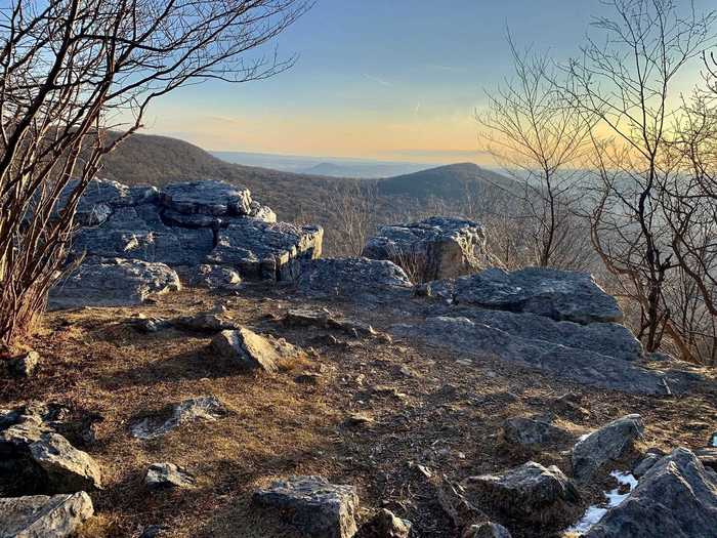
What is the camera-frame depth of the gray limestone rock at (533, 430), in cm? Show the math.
Edges: (503, 431), (571, 433)
Actual size parallel to the image plane ≈ 37.1 cm
Size in pixels = √((571 - 503)² + (433 - 431)²) = 68 px
Focal length ≈ 520 px
Depth = focal length · actual size / size in pixels = 520 · 37.1 / 68 = 283.7 cm
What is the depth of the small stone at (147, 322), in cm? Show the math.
Edges: (129, 320), (169, 327)
Actual size parallel to the image plane ≈ 33.0 cm
Size in pixels = √((169 - 129)² + (327 - 320)²) = 41 px
Depth = focal length · actual size / size in pixels = 520 · 33.0 / 41 = 418.5 cm
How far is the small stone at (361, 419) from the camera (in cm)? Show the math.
Edges: (345, 421), (373, 418)
Actual size parallel to the image plane ≈ 16.6 cm
Size in pixels = √((373 - 345)² + (421 - 418)²) = 28 px
Depth = focal length · actual size / size in pixels = 520 · 16.6 / 28 = 308.3 cm
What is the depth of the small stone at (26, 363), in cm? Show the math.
Edges: (8, 363), (39, 363)
Actual size parallel to the image plane ≈ 19.1 cm
Size in pixels = 39 - 8 = 31 px
Depth = focal length · actual size / size in pixels = 520 · 19.1 / 31 = 320.4 cm
